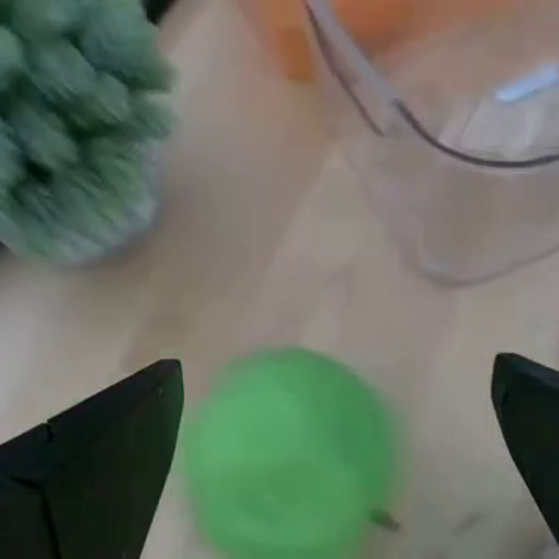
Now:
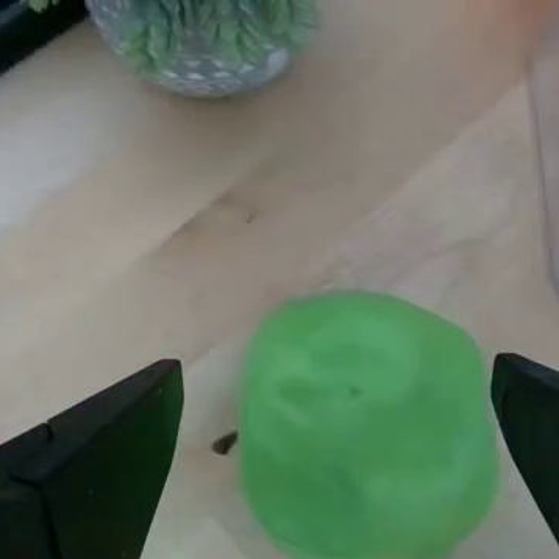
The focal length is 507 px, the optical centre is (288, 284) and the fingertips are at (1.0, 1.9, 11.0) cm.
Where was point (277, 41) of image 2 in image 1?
[140, 197]
